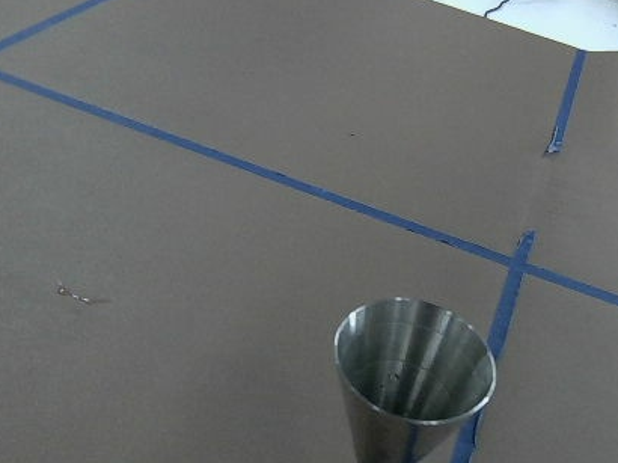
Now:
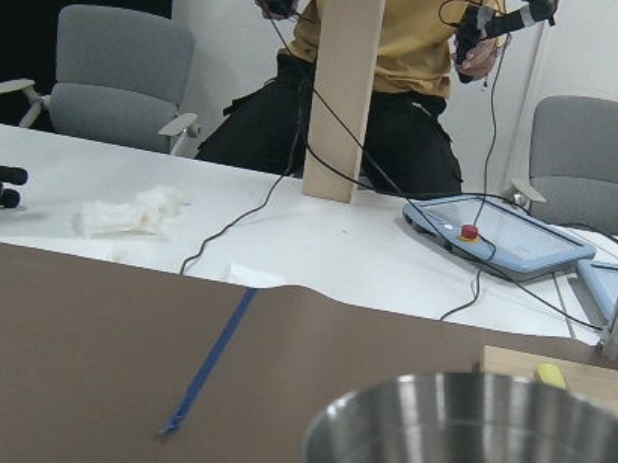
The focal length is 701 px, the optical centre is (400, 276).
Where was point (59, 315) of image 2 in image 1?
[426, 43]
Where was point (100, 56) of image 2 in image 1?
out of view
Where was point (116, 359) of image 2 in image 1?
[487, 87]
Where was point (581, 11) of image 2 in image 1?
out of view
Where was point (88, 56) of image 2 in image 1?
out of view
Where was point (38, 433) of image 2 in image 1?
[447, 132]
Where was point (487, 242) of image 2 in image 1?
out of view
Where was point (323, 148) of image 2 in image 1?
out of view
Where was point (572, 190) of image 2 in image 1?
out of view
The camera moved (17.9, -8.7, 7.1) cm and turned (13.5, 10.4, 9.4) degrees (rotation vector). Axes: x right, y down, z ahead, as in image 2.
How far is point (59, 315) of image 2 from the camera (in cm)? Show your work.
In image 1: (426, 43)
Lens distortion: small
Without the rotation = (426, 43) rotated by (-13.5, -10.4, -9.4) degrees = (276, 223)
Parallax in x = 276 − 59 = 217 px
Pixels from centre = 276 − 400 = -124 px
Depth = (focal length × move right − pixels from centre × move ahead) / parallax = (701 × 17.9 − (-124) × 7.1) / 217 = (12547.9 − (-880.4)) / 217 = 13428.3 / 217 = 61.9 cm
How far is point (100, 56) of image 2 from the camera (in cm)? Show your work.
In image 1: out of view, so can't triangulate
Depth ≈ 221.5 cm
